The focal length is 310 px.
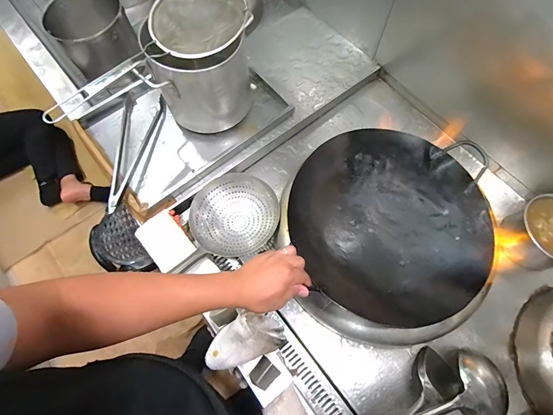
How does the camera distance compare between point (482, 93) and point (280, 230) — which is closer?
point (280, 230)

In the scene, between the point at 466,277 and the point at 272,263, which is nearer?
the point at 272,263

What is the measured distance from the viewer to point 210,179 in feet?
2.881

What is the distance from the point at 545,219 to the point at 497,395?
0.420m

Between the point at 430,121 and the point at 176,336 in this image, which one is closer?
the point at 430,121

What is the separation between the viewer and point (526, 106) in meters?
0.900

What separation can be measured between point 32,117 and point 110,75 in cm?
127.2

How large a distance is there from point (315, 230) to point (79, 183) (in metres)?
1.417

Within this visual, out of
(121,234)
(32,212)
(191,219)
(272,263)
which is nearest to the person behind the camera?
(272,263)

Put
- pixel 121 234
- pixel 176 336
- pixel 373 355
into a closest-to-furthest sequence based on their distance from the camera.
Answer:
pixel 373 355, pixel 121 234, pixel 176 336

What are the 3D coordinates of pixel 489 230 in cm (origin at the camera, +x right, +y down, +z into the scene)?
(46.2, 5.1, 67.9)

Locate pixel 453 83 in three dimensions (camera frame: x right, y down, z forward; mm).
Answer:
(562, -395, 994)

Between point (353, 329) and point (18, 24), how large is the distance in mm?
1545

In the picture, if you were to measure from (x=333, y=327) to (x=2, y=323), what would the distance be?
0.612m

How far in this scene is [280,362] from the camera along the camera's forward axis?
705 mm

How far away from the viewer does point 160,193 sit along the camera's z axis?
2.734ft

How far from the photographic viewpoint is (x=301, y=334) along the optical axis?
2.588 feet

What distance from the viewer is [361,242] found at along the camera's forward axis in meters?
0.748

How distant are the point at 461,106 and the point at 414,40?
0.259m

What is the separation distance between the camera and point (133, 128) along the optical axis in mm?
922

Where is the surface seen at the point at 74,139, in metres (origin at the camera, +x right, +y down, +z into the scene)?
(-1.081, -0.364, 1.673)

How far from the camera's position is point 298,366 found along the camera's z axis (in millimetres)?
765

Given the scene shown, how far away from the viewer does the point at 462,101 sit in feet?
3.286
